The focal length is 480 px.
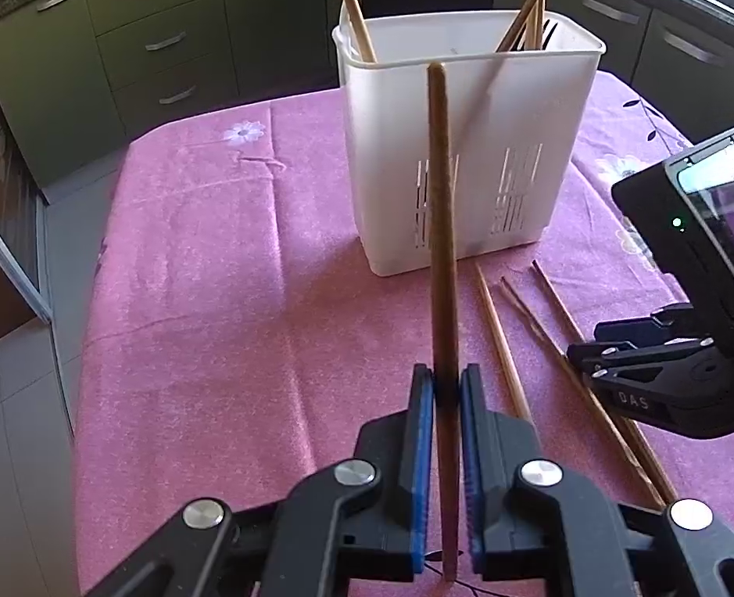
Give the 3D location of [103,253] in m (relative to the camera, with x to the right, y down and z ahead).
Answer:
(-0.223, -0.033, 0.360)

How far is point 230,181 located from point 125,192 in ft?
0.36

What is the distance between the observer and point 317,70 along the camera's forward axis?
1837 mm

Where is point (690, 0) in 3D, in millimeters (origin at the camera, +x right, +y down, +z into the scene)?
(525, -499, 552)

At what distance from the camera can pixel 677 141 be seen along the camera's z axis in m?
0.42

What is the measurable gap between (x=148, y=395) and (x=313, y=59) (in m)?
1.81

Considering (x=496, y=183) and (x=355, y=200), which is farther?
(x=355, y=200)

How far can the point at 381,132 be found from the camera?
0.23 metres

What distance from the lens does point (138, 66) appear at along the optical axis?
4.618 ft

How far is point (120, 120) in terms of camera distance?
1.52 m

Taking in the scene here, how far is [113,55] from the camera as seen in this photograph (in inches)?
51.97

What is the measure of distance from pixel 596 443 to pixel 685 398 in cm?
11.0

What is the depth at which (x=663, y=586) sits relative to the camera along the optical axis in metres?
0.05

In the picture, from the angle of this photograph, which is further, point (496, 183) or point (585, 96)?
point (496, 183)

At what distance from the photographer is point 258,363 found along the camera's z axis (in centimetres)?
29.3

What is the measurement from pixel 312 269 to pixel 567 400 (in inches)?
7.49

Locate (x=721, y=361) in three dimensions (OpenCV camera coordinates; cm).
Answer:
(12.9, 2.6, 14.1)

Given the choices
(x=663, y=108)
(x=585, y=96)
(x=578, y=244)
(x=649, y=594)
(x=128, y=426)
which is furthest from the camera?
(x=663, y=108)

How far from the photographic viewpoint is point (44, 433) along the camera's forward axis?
101.0 centimetres

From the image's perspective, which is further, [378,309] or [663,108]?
[663,108]

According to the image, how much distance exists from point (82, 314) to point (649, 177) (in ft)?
4.75

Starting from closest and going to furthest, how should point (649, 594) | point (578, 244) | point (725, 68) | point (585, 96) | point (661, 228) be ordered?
point (649, 594)
point (661, 228)
point (585, 96)
point (578, 244)
point (725, 68)

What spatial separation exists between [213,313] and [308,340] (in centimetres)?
7.2
